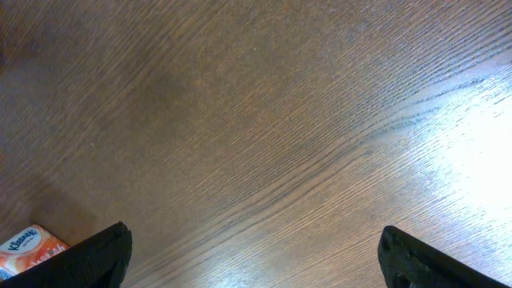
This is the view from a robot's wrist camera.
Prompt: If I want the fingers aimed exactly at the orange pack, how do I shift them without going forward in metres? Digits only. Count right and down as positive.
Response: [-0.234, 0.142]

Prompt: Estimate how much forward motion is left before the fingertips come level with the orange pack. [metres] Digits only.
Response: 0.131

